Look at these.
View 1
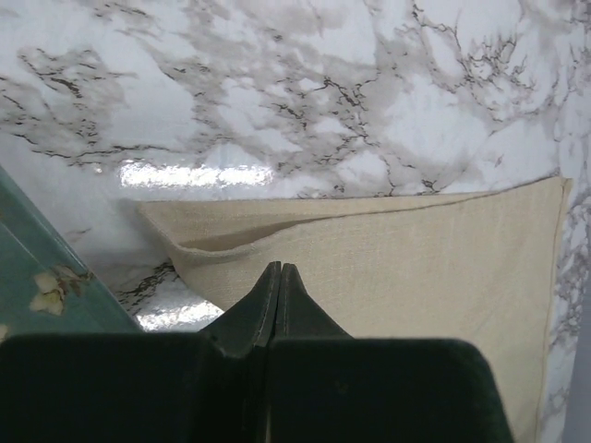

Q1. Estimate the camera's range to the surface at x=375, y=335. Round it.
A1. 25 cm from the camera.

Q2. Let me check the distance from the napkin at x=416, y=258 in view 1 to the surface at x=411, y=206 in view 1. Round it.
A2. I get 4 cm.

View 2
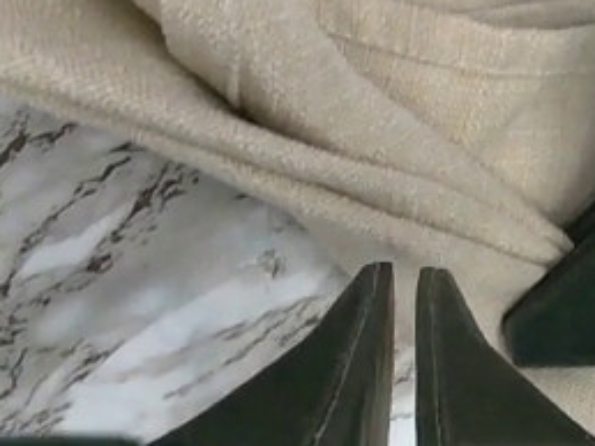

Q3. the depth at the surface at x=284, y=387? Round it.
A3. Looks like 10 cm.

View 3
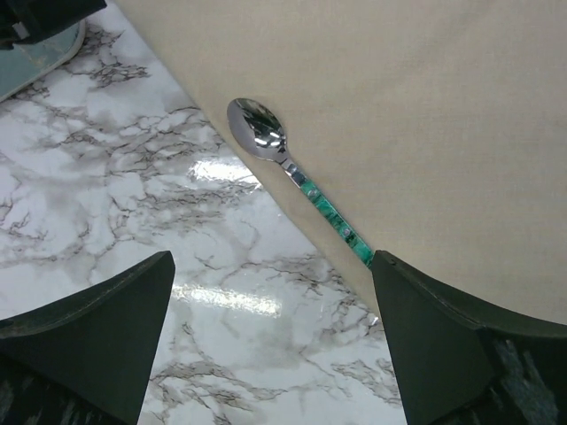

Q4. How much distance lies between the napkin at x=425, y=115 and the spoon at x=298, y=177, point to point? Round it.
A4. Looks like 13 cm.

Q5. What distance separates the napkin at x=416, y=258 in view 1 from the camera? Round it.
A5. Estimated at 27 cm.

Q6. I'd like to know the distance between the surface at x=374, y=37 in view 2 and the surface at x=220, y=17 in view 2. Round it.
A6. approx 5 cm

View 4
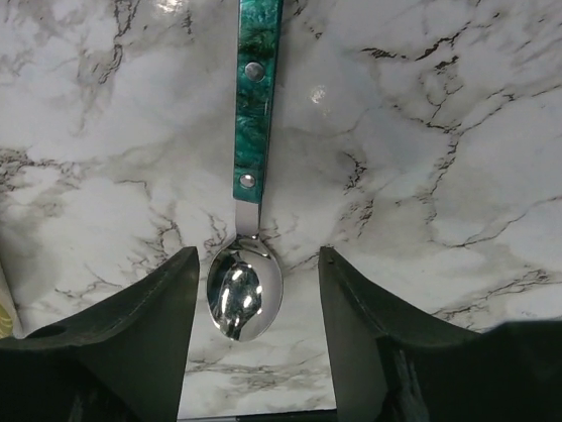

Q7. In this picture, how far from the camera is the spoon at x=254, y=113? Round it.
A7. The camera is 14 cm from the spoon at x=254, y=113.

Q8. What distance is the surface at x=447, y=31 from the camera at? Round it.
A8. Close to 12 cm.

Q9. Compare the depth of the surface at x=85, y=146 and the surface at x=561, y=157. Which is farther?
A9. I'd go with the surface at x=85, y=146.

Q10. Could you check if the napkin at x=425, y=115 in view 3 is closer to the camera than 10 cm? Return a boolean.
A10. False

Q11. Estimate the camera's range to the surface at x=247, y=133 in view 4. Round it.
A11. 15 cm or so.

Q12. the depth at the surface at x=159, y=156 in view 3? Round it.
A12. That's 36 cm.

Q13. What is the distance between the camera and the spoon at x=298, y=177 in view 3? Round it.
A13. 33 cm or so.

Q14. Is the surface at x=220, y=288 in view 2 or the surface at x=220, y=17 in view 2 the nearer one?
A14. The surface at x=220, y=17 in view 2, by the look of it.

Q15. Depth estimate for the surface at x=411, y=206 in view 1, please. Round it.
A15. It's about 26 cm away.

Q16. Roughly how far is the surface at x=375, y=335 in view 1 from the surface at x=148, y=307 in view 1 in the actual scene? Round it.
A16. Close to 16 cm.

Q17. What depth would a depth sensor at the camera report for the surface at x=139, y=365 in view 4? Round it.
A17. Estimated at 9 cm.

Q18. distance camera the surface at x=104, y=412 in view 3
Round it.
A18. Approximately 9 cm.

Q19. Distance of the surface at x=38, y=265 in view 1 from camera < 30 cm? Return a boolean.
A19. True

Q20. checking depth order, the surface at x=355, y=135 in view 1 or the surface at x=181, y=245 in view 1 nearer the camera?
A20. The surface at x=181, y=245 in view 1 is closer.

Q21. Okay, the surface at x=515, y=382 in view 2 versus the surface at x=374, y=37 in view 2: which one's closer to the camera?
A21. The closer one is the surface at x=515, y=382 in view 2.

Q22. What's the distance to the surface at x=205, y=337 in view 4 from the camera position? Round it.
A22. About 29 cm.

